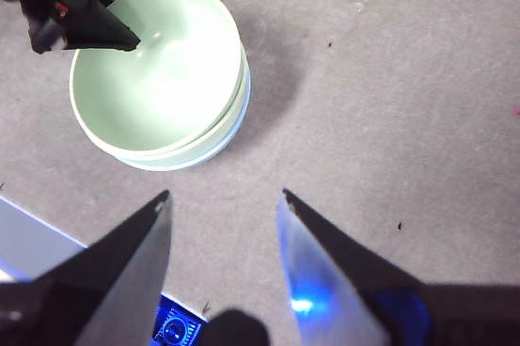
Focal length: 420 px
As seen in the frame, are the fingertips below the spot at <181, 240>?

no

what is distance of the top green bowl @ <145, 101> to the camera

around 367 millimetres

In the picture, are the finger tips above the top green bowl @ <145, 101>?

no

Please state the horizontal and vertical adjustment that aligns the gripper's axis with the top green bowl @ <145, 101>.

70 millimetres to the left, 46 millimetres down

